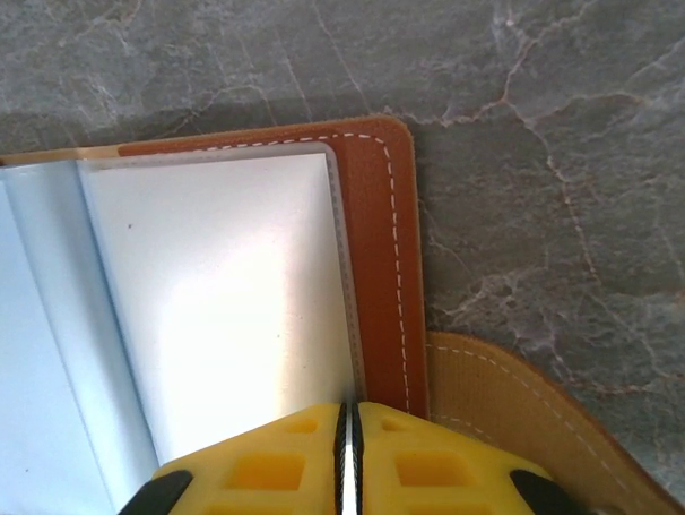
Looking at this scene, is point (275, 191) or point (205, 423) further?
point (205, 423)

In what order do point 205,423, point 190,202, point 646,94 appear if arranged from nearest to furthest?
1. point 646,94
2. point 190,202
3. point 205,423

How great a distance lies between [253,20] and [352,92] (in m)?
0.023

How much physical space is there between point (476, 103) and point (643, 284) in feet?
0.133

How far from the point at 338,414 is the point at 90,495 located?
0.090 meters

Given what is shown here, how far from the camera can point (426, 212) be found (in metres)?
0.080

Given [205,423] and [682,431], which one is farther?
[205,423]

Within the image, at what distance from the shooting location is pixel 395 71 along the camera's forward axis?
74 millimetres

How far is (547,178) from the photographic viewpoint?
7.2cm

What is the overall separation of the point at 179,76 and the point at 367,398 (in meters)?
0.075

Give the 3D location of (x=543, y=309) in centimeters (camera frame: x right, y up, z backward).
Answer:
(3.6, -0.9, -7.9)

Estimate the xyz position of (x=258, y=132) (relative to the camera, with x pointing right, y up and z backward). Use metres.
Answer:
(-0.015, 0.023, -0.080)

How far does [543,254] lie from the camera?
0.248ft

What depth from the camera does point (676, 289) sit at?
70 millimetres

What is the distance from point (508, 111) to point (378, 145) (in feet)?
0.071

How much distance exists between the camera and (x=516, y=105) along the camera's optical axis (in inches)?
2.75

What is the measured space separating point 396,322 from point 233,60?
58mm

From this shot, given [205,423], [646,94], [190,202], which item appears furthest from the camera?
[205,423]

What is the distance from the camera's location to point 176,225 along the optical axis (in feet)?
0.299

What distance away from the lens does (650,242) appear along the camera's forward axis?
0.069m

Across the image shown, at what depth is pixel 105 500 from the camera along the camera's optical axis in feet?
0.406

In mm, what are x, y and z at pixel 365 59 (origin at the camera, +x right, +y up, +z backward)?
(4, 34, -75)

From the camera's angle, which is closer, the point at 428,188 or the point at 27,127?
the point at 428,188
